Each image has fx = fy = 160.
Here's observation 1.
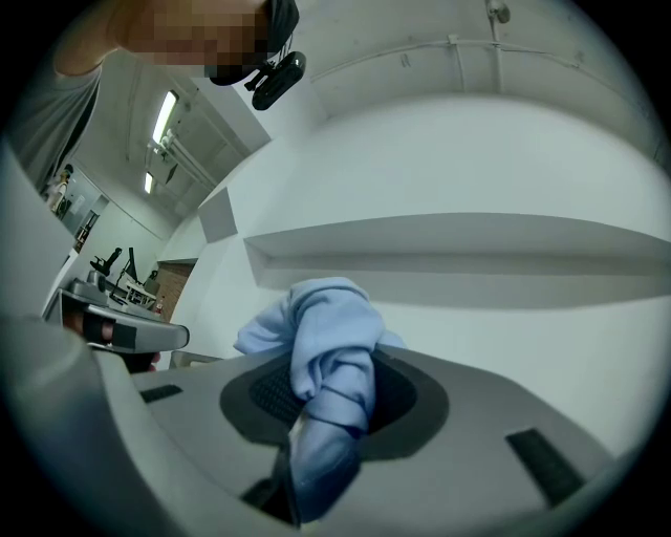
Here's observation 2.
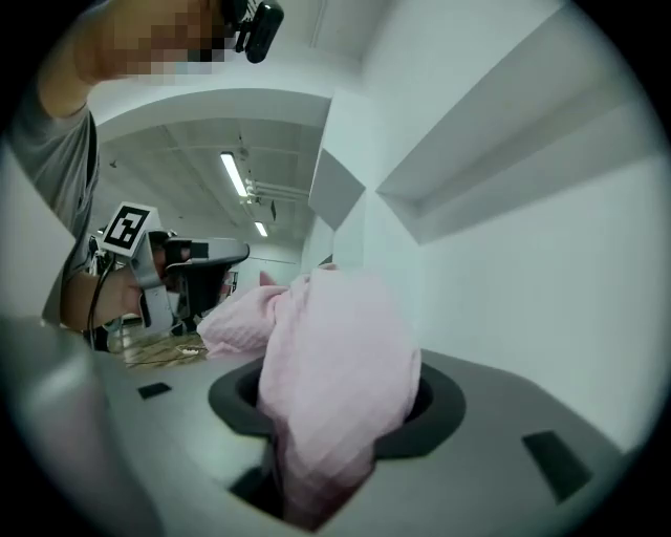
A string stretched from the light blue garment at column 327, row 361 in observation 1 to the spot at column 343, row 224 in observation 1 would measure 0.349 metres.
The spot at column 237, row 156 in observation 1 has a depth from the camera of 1.849 metres.
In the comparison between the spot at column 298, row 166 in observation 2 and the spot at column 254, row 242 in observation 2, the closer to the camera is the spot at column 298, row 166 in observation 2.
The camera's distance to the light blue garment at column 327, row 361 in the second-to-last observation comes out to 0.083 metres.
